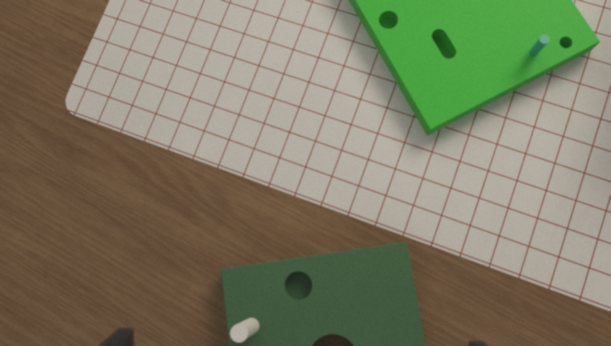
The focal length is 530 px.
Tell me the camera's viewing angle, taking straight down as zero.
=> Approximately 11°
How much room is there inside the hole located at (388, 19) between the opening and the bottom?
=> Approximately 0.9 cm
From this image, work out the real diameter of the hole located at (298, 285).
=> Approximately 1.6 cm
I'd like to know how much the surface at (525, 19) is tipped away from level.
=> Approximately 0°
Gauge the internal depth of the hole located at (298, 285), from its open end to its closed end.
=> Approximately 0.8 cm
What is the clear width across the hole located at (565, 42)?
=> Approximately 0.7 cm
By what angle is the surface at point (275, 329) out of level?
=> Approximately 0°
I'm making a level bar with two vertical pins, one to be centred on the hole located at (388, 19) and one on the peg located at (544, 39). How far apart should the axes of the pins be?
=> Approximately 8.8 cm
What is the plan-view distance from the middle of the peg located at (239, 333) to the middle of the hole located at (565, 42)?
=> Approximately 24.7 cm
